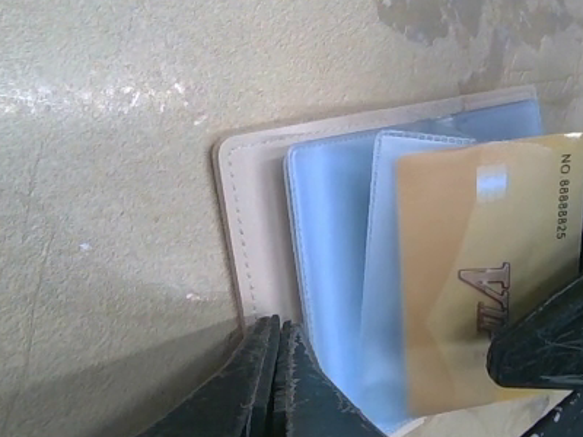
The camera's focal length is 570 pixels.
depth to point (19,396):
115 millimetres
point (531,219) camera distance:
147 millimetres
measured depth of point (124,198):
128 millimetres
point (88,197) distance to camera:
122 millimetres
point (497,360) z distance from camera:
142 millimetres
